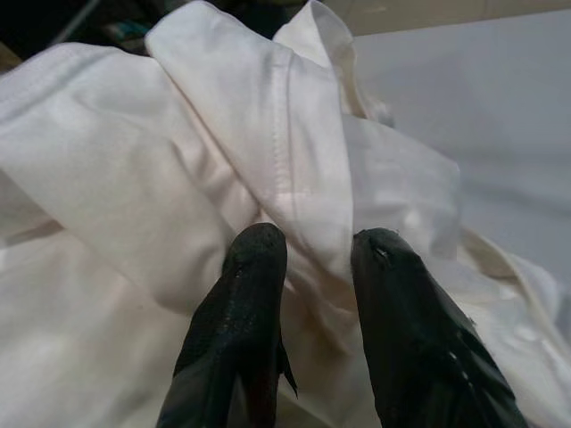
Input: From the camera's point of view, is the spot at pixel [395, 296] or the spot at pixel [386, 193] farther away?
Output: the spot at pixel [386, 193]
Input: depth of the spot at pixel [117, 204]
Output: 88 millimetres
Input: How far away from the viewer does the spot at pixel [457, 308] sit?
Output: 68 millimetres
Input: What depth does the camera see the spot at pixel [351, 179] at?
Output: 111 millimetres
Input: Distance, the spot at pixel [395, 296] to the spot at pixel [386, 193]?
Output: 62 millimetres
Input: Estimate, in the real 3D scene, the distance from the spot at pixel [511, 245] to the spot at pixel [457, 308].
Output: 136 millimetres
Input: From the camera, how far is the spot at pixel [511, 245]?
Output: 178 millimetres
